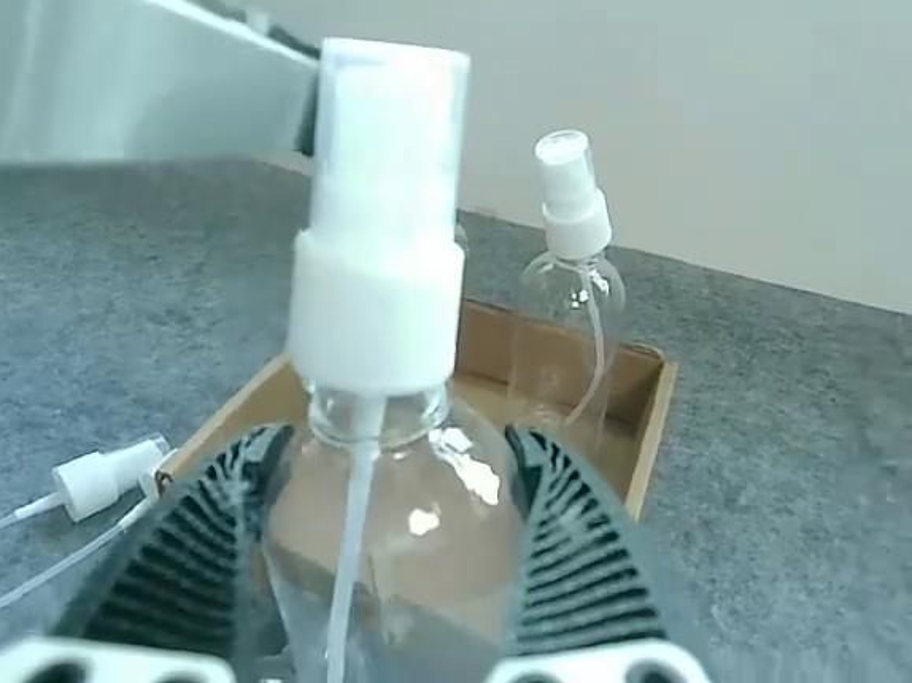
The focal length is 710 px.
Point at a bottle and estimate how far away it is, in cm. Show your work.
Location: (571, 289)
Edges: (518, 287), (623, 300)
Apparent size = sqrt((623 - 518)^2 + (300 - 287)^2) = 106 px
Physical size ≈ 4.0 cm
Depth = focal length * physical size / apparent size = 710 * 4.0 / 106 = 26.8 cm
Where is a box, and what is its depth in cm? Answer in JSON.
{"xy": [270, 397], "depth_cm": 29.4}
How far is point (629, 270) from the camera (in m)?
0.453
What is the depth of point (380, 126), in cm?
8.3
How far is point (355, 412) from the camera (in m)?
0.096
